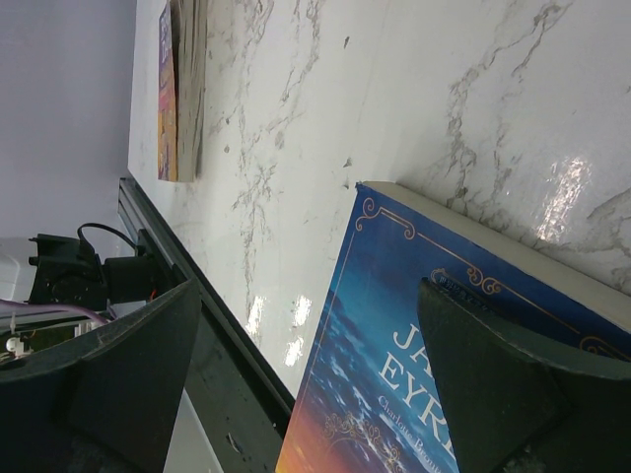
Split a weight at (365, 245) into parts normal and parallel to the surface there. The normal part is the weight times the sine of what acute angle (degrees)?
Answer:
89°
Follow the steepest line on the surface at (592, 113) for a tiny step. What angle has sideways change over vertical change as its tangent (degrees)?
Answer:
90°
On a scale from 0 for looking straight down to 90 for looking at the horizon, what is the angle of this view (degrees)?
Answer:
53°
